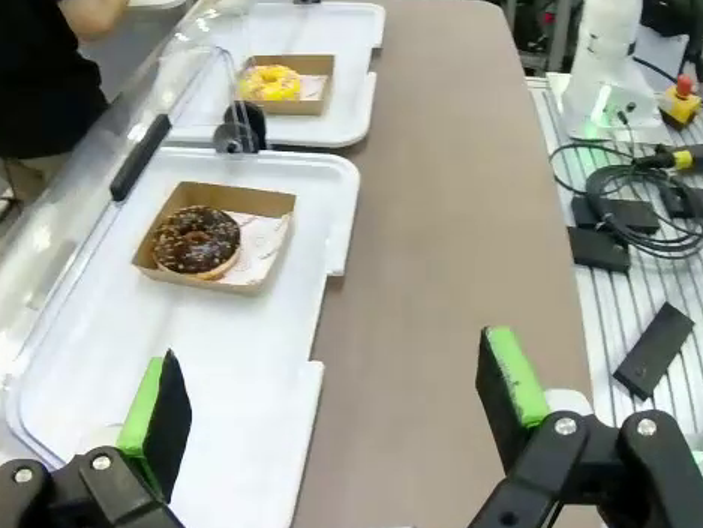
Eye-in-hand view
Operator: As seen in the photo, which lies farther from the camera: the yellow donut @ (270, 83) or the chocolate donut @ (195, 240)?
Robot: The yellow donut.
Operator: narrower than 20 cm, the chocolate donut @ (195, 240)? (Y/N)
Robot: Y.
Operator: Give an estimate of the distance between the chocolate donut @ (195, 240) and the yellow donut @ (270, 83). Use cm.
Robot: 31.3 cm.
